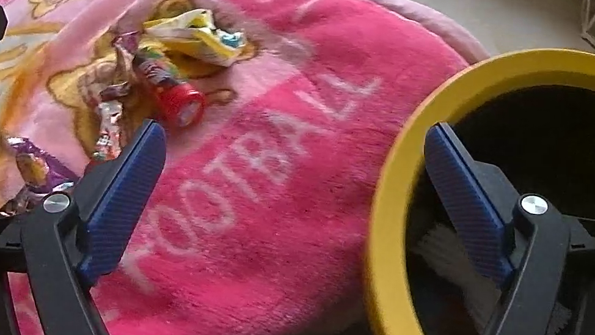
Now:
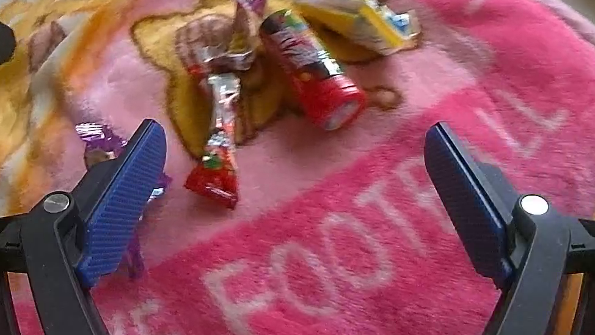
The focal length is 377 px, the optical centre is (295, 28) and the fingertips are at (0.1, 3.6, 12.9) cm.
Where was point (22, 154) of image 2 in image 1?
out of view
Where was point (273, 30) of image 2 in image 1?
[139, 62]
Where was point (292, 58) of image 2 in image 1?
[151, 79]
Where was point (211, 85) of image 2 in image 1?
[100, 109]
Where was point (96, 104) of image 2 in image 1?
[27, 140]
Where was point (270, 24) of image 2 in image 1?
[138, 59]
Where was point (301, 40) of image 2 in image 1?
[157, 65]
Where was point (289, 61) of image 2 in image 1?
[149, 82]
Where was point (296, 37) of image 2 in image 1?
[154, 64]
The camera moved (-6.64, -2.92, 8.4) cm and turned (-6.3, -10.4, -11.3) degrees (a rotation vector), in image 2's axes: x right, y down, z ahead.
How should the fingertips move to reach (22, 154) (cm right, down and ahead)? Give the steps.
Same point in image 1: out of view, so can't triangulate
Depth ~ 21.3 cm
Right of the camera ~ -20.3 cm
Down from the camera ~ 9.4 cm
From the fingertips = (right, down, depth) - fingertips = (-20.3, 9.4, 21.3) - (0.1, 3.6, 12.9) = (-20.4, 5.8, 8.4) cm
Would closing now pinch that exact spot? no
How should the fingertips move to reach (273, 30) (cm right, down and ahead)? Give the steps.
Same point in image 1: (139, 62)
Lens distortion: too large to triangulate
Depth ~ 25.8 cm
Right of the camera = (x - centre x) * depth / focal length = (273 - 295) * 25.8 / 377 = -1.5 cm
Down from the camera = (y - centre y) * depth / focal length = (30 - 28) * 25.8 / 377 = 0.1 cm
From the fingertips = (right, down, depth) - fingertips = (-1.5, 0.1, 25.8) - (0.1, 3.6, 12.9) = (-1.6, -3.5, 12.9) cm
Would closing now pinch that exact spot? no
